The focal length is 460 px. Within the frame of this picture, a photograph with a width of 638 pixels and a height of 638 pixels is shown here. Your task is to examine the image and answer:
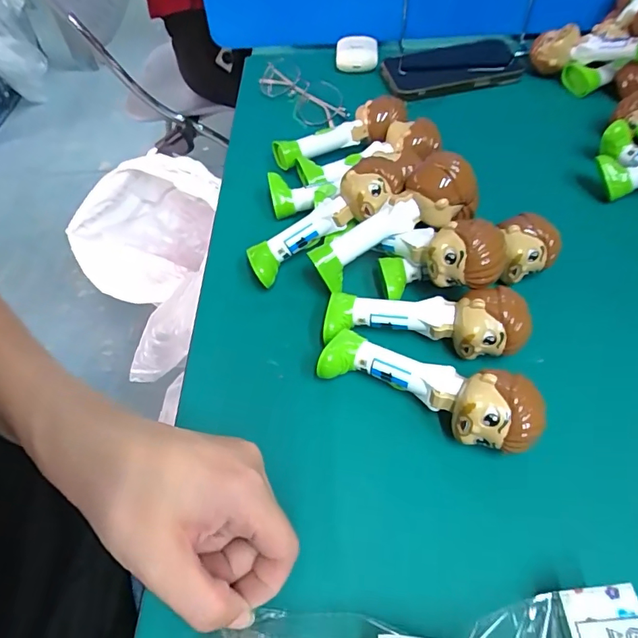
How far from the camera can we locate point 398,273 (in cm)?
32.0

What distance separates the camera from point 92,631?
0.898ft

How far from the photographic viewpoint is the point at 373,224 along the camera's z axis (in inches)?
12.49

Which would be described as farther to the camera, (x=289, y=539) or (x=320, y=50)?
(x=320, y=50)

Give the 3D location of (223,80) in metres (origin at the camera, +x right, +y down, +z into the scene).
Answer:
(-0.213, -0.532, 1.027)

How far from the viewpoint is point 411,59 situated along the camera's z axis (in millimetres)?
565

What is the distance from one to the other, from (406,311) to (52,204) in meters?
1.86

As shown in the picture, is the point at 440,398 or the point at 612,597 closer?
the point at 612,597

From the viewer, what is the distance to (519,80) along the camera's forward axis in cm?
49.2

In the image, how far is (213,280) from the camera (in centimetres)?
34.8

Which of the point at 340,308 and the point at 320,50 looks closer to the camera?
the point at 340,308

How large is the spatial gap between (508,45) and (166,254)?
0.77 metres

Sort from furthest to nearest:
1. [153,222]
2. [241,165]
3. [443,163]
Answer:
[153,222], [241,165], [443,163]

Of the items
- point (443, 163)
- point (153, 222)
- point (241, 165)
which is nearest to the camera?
point (443, 163)

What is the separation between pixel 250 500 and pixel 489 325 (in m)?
0.17

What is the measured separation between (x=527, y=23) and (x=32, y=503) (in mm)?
772

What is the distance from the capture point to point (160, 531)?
191mm

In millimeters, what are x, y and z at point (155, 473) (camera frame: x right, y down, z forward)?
(-71, 67, 199)

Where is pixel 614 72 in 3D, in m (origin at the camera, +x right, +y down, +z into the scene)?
(0.298, -0.249, 0.466)

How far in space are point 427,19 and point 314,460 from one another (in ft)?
1.99

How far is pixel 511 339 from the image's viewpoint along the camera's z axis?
0.27 meters

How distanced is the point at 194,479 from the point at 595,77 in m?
0.54

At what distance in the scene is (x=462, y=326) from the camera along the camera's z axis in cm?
27.7
